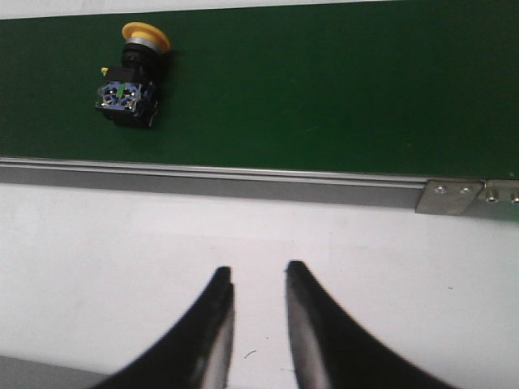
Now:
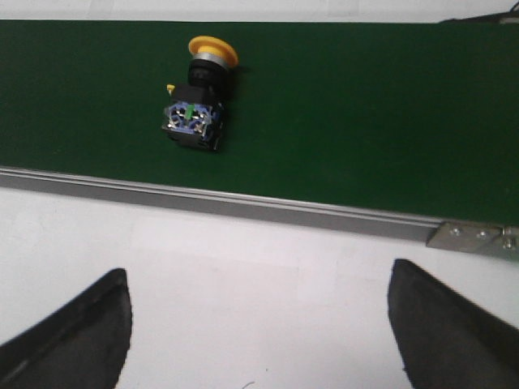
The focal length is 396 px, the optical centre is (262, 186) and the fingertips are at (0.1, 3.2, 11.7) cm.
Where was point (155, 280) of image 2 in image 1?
[156, 262]
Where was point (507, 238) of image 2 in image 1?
[489, 191]
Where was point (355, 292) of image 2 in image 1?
[349, 260]
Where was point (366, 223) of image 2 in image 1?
[356, 191]
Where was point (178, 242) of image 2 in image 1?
[175, 224]
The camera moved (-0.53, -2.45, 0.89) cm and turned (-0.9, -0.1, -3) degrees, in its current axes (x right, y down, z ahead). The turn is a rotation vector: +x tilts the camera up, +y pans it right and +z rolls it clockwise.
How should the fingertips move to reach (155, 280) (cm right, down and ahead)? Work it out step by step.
Match in image 1: (156, 262)
Lens distortion: small
Corrected for the turn = (156, 262) rotated by (0.9, 0.1, 3) degrees = (153, 250)
Parallax in y = 250 - 280 = -30 px
Pixels from centre = 250 - 186 = 64 px
Depth = (focal length * move down - pixels from centre * move ahead) / parallax = (396 * (-2.45) - 64 * 0.89) / (-30) = (-970.2 - 56.96) / (-30) = -1027.16 / (-30) = 34.2 cm
Right of the camera = (x - centre x) * depth / focal length = (155 - 262) * 34.2 / 396 = -9.2 cm
Down from the camera = (y - centre y) * depth / focal length = (280 - 186) * 34.2 / 396 = 8.1 cm
From the fingertips = (right, down, depth) - fingertips = (-9.2, 8.1, 34.2) - (0.1, 3.2, 11.7) = (-9.3, 4.9, 22.5) cm
Between the fingers? no
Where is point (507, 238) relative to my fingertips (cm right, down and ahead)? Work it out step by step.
Match in image 1: (489, 191)
Lens distortion: small
Corrected for the turn = (489, 191) rotated by (0.9, 0.1, 3) degrees = (489, 197)
Parallax in y = 197 - 238 = -41 px
Pixels from centre = 197 - 186 = 11 px
Depth = (focal length * move down - pixels from centre * move ahead) / parallax = (396 * (-2.45) - 11 * 0.89) / (-41) = (-970.2 - 9.79) / (-41) = -979.99 / (-41) = 23.9 cm
Right of the camera: about 14.6 cm
Down from the camera: about 3.1 cm
From the fingertips = (right, down, depth) - fingertips = (14.6, 3.1, 23.9) - (0.1, 3.2, 11.7) = (14.5, -0.1, 12.2) cm
Between the fingers? no
